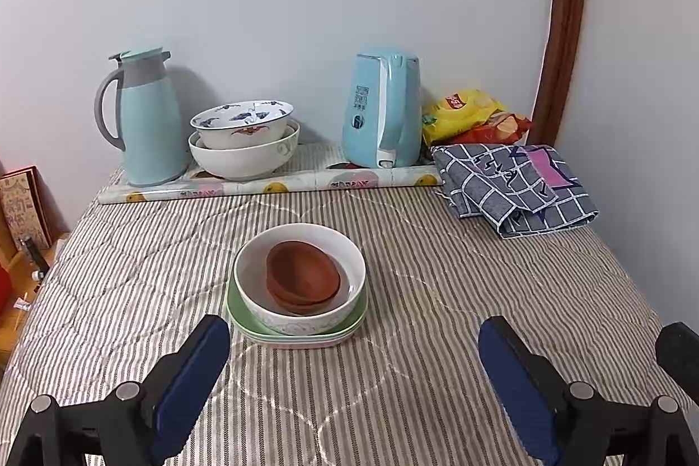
Could the gripper sweep through the whole left half of the photo and hit the teal jug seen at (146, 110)? yes
Suppose the teal jug gets bumped leftward in the photo. Does that move it toward the centre? no
Is the horizontal gap from the green plate seen at (243, 317) to the right edge bigger than half the image width? yes
If the green plate seen at (243, 317) were nudged away from the picture's centre line, which way would it travel, right or left? left
